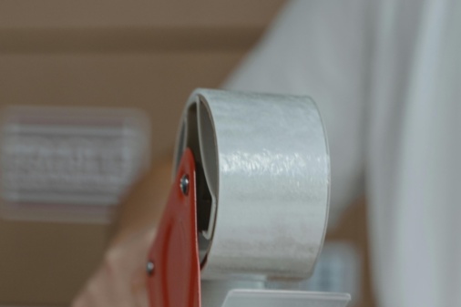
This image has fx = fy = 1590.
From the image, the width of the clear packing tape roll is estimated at 5.4 cm.
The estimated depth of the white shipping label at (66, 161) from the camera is 113.2 cm.
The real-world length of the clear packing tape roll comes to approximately 7.7 cm.
